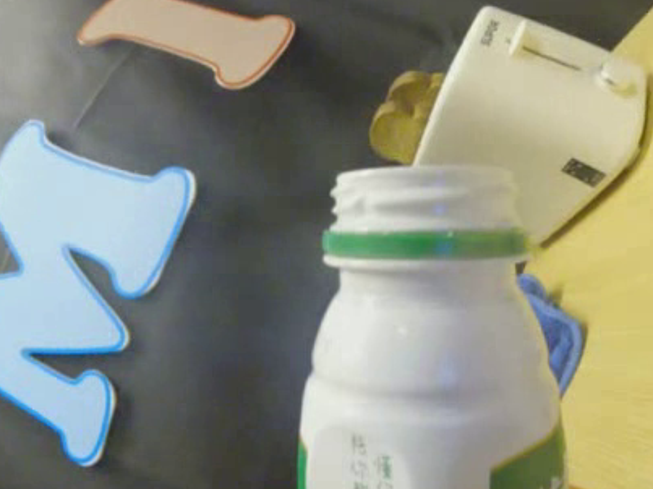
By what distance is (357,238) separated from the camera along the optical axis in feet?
0.29

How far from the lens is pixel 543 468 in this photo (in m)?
0.08

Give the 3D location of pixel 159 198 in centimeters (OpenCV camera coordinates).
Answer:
(-19.5, -6.2, 58.2)

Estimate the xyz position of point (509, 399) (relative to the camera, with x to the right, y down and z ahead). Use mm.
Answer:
(30, 29, 79)

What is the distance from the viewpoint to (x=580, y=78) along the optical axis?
335 millimetres

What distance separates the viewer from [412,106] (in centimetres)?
45.1

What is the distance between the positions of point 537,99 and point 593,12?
1.127 feet

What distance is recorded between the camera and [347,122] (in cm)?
58.8

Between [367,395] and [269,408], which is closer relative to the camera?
[367,395]

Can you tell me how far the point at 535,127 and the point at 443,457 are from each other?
13.22 inches

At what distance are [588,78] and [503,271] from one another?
13.13 inches

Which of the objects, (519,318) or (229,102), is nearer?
(519,318)

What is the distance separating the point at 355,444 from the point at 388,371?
0.62 inches

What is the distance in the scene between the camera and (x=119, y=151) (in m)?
0.59

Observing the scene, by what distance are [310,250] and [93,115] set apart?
0.35 meters

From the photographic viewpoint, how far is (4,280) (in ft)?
1.89

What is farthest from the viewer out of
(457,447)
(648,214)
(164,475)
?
(164,475)

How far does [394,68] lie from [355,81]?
0.169 ft

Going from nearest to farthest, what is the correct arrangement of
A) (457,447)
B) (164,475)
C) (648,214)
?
1. (457,447)
2. (648,214)
3. (164,475)

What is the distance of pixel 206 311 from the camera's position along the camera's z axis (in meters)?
0.55

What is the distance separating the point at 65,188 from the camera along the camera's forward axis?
1.941 ft

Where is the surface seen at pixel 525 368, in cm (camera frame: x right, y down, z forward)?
(3.4, 2.4, 8.2)

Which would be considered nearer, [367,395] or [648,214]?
[367,395]
